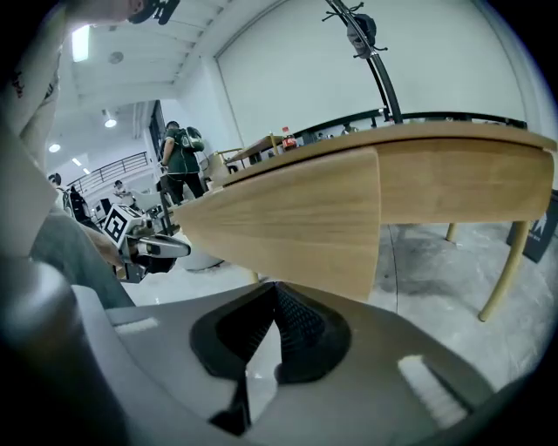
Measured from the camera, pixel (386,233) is 56.3 cm away.
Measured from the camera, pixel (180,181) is 168.4 cm away.
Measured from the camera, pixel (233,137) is 160.7 cm away.
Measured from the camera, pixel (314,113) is 107.2 cm away.
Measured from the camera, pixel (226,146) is 164.7 cm away.
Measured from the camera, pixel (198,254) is 67.3 cm away.
